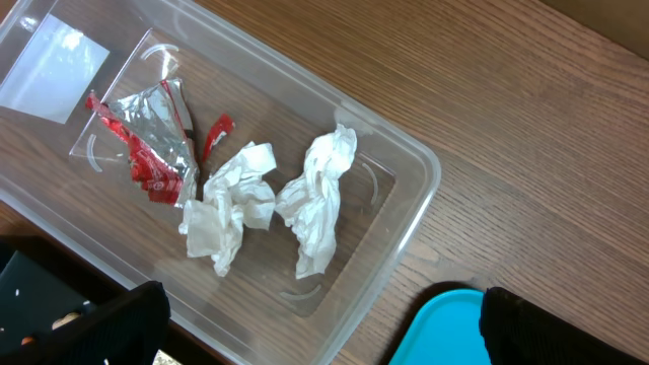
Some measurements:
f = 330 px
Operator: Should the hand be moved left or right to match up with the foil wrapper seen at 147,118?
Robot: left
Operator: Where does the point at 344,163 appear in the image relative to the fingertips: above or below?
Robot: above
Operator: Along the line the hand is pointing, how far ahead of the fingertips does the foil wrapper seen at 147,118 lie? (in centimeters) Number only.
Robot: 23.5
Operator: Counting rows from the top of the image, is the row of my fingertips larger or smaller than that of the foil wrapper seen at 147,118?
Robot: larger
